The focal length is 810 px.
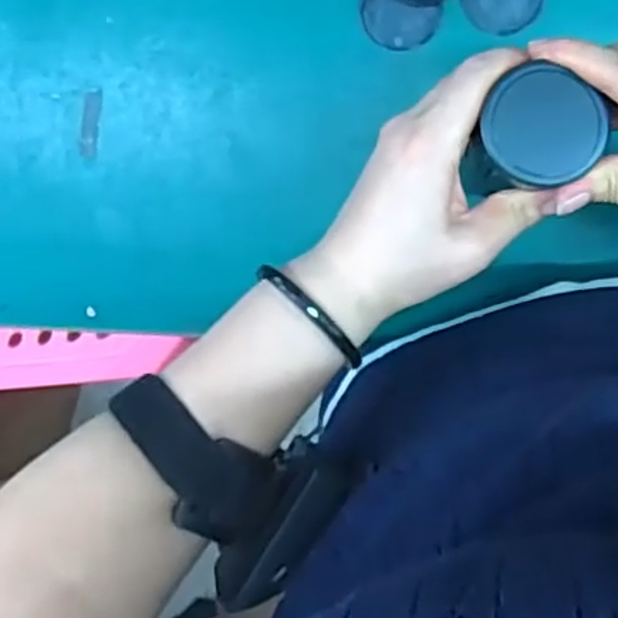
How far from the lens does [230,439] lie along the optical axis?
13.09 inches

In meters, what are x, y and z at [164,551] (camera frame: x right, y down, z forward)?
(-0.052, 0.087, 0.329)

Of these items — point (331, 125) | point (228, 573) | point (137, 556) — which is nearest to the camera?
point (137, 556)

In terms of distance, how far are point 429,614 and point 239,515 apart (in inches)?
6.82

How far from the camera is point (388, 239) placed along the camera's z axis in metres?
0.34

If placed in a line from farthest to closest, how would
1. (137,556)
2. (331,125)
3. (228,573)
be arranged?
(331,125) > (228,573) > (137,556)

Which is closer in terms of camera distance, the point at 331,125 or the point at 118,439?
the point at 118,439

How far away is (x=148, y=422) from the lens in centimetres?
33.4

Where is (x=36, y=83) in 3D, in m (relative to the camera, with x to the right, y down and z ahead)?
(-0.175, -0.148, 0.539)

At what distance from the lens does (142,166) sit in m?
0.53

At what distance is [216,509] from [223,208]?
241mm

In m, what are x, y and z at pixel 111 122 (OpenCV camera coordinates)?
(-0.126, -0.122, 0.534)

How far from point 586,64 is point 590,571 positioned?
0.21 meters

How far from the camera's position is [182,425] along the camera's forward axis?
1.088 ft

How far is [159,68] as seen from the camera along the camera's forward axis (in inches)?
20.46

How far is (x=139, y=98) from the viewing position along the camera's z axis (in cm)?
52.6

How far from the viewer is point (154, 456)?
0.33 metres

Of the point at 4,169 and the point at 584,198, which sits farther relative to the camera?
the point at 4,169

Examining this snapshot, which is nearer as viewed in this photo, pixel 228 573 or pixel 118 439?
pixel 118 439

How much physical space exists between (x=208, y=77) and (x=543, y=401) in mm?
318

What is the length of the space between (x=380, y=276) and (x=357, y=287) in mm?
11

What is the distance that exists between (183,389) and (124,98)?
0.26 m

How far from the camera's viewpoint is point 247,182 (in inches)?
20.49
